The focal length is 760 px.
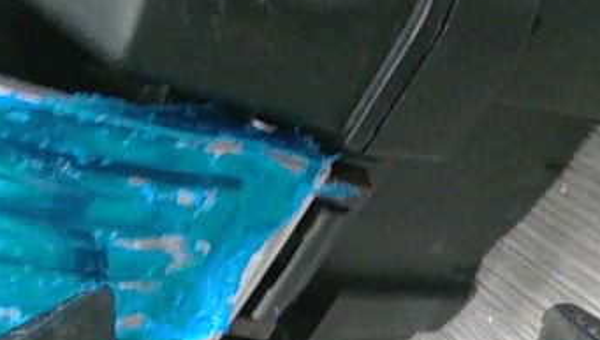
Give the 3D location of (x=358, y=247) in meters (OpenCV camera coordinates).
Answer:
(0.016, 0.021, 0.204)

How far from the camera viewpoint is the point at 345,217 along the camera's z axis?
0.556ft

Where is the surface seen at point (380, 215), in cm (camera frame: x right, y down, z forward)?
(2.1, 1.2, 19.8)

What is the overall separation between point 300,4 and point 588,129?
5.21 inches

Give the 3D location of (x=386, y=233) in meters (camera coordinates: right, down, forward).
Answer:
(0.024, 0.017, 0.205)

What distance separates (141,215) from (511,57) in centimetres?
7.4

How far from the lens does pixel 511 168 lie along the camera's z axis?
212 mm

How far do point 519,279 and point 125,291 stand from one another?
14.4 cm

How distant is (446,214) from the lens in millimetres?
212

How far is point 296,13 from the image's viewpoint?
124 millimetres

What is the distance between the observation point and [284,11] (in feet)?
0.403

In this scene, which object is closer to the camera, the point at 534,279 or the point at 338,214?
the point at 338,214

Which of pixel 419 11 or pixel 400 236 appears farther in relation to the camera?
pixel 400 236

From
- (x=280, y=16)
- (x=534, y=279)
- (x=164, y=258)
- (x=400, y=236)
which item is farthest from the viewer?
(x=534, y=279)

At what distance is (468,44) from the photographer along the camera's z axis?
0.135m

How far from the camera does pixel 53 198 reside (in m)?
0.135

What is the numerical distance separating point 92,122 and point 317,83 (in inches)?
1.52

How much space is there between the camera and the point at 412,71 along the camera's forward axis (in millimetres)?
136

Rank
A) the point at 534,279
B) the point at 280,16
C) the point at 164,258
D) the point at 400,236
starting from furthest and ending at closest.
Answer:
the point at 534,279, the point at 400,236, the point at 164,258, the point at 280,16

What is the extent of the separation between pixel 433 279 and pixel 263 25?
0.137 meters

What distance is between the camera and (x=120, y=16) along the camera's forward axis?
11.8 centimetres

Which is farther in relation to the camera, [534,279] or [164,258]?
[534,279]
